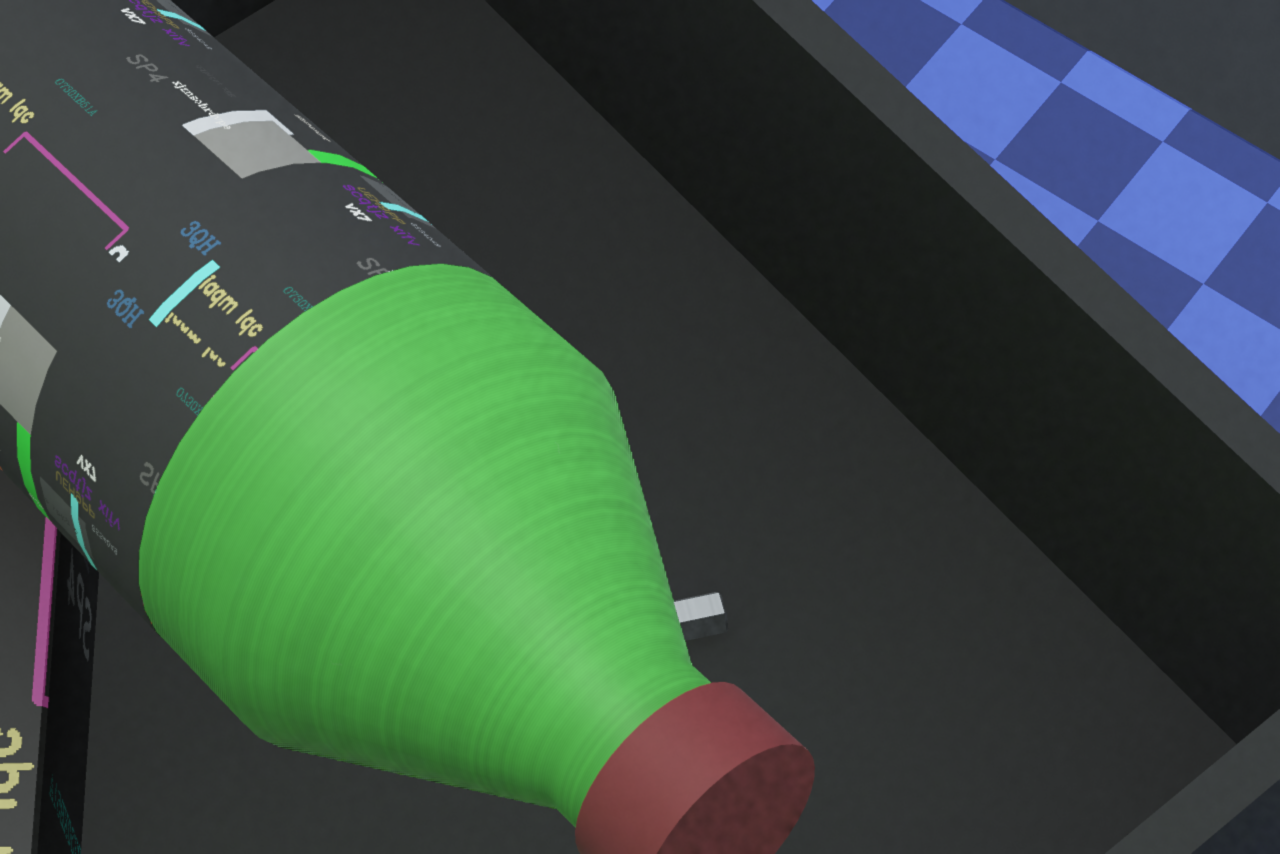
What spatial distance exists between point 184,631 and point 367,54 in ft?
0.649

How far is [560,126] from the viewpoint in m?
0.561

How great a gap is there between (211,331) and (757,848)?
10.0cm

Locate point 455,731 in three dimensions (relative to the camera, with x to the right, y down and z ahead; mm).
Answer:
(-24, 40, 383)

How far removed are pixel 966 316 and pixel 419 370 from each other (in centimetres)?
13.2

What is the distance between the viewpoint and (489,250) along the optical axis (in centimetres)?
54.6

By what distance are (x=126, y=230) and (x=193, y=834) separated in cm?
12.4

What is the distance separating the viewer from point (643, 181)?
55.4 centimetres

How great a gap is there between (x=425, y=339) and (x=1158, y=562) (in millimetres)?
151

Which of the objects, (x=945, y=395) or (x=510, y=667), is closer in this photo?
(x=510, y=667)

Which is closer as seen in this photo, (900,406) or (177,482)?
(177,482)

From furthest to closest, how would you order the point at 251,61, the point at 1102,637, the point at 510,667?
1. the point at 251,61
2. the point at 1102,637
3. the point at 510,667

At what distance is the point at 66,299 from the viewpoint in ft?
1.330

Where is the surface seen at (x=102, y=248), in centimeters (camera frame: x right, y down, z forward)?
(-7.4, -2.5, 40.5)

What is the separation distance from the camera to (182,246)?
15.83 inches

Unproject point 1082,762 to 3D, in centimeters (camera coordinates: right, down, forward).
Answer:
(7.4, 5.6, 49.6)

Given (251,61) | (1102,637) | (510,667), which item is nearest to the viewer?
(510,667)

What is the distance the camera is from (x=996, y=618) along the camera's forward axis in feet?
1.670

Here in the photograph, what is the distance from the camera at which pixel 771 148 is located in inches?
20.13

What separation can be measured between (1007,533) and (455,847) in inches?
4.42

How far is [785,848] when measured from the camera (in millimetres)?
487

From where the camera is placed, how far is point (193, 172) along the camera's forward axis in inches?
16.16
